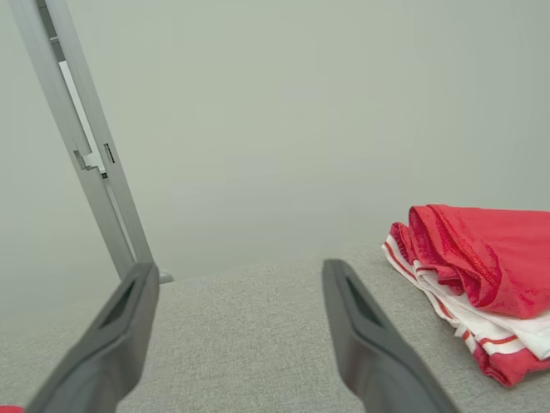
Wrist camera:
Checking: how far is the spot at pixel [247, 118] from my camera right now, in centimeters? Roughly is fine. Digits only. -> 71
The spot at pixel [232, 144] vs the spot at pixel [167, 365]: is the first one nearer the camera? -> no
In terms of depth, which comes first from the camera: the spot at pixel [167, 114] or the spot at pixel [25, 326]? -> spot at pixel [25, 326]
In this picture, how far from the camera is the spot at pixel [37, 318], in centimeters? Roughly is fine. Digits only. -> 44
